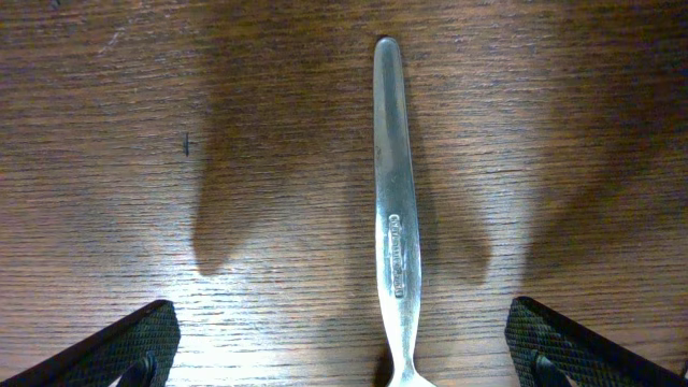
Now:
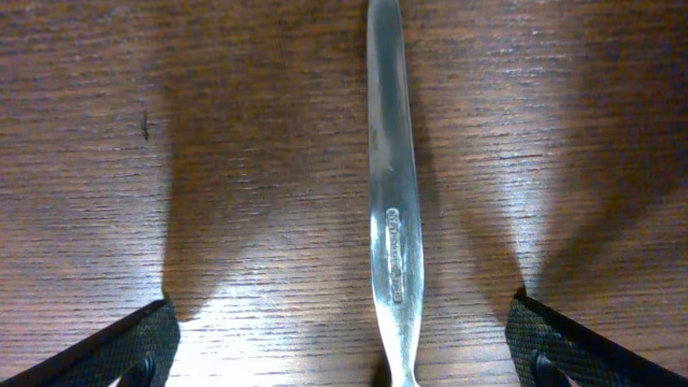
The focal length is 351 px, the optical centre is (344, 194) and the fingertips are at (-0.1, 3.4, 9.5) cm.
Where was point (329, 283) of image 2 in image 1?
[338, 281]
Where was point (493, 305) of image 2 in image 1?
[485, 302]
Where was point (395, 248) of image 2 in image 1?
[396, 249]
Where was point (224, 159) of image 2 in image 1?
[251, 172]
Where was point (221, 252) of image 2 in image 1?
[246, 252]
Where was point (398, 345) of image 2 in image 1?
[399, 335]
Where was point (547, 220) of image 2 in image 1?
[529, 226]
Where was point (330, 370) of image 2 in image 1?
[338, 362]
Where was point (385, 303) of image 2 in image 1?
[388, 297]
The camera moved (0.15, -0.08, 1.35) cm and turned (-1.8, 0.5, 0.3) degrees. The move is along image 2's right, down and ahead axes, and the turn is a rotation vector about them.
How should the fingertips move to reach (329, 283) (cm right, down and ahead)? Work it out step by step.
In image 1: (338, 281)
Lens distortion: small
Without the rotation = (338, 281) rotated by (1.8, -0.5, -0.3) degrees = (335, 269)
Shift in y = 269 - 283 = -14 px
Pixels from centre = 269 - 194 = 75 px
Depth = (focal length · move down - pixels from centre · move ahead) / shift = (351 · (-0.08) - 75 · 1.35) / (-14) = (-28.08 - 101.25) / (-14) = -129.33 / (-14) = 9.2 cm
Right of the camera = (x - centre x) · depth / focal length = (329 - 344) · 9.2 / 351 = -0.4 cm
Down from the camera = (y - centre y) · depth / focal length = (283 - 194) · 9.2 / 351 = 2.3 cm
Offset = (right, down, depth) - fingertips = (-0.4, 2.3, 9.2) - (-0.1, 3.4, 9.5) = (-0.3, -1.1, -0.3) cm
Between the fingers? maybe
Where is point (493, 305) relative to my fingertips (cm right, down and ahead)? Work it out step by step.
In image 1: (485, 302)
Lens distortion: small
Without the rotation = (485, 302) rotated by (1.8, -0.5, -0.3) degrees = (481, 289)
Shift in y = 289 - 305 = -16 px
Pixels from centre = 289 - 194 = 95 px
Depth = (focal length · move down - pixels from centre · move ahead) / shift = (351 · (-0.08) - 95 · 1.35) / (-16) = (-28.08 - 128.25) / (-16) = -156.33 / (-16) = 9.8 cm
Right of the camera = (x - centre x) · depth / focal length = (493 - 344) · 9.8 / 351 = 4.2 cm
Down from the camera = (y - centre y) · depth / focal length = (305 - 194) · 9.8 / 351 = 3.1 cm
Offset = (right, down, depth) - fingertips = (4.2, 3.1, 9.8) - (-0.1, 3.4, 9.5) = (4.3, -0.3, 0.3) cm
Between the fingers? maybe
